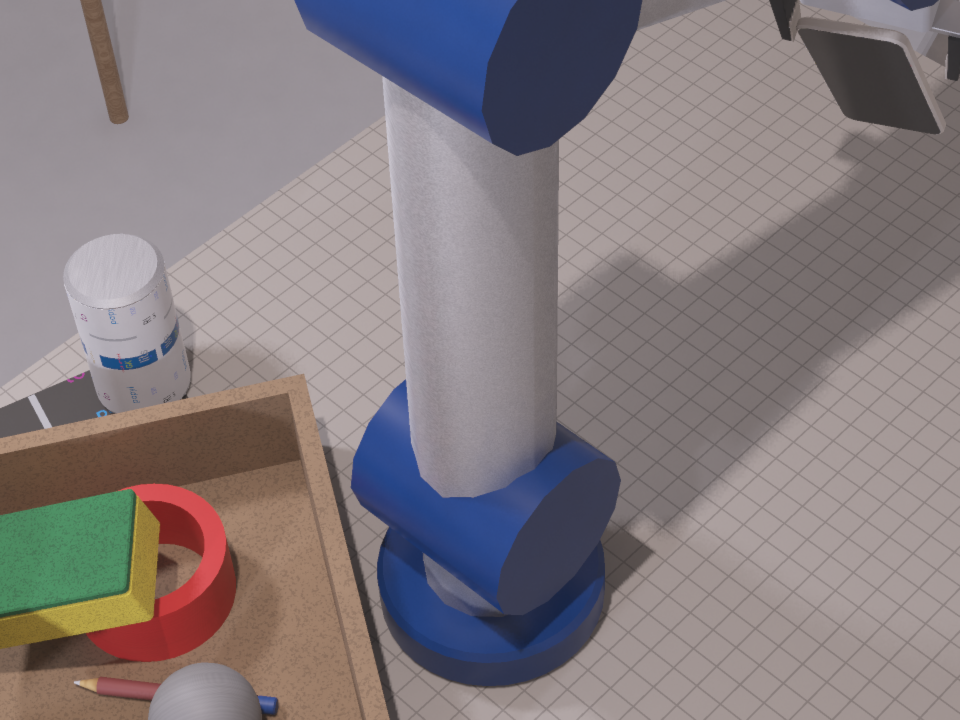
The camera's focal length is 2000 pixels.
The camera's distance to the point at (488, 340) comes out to 1.0 m.
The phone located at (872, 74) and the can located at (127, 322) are 0.5 m apart.
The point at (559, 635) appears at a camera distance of 1.2 m.
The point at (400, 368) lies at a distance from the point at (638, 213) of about 0.2 m.
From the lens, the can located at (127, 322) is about 1.3 m away.
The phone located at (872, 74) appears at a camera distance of 1.3 m.
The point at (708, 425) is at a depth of 1.3 m.
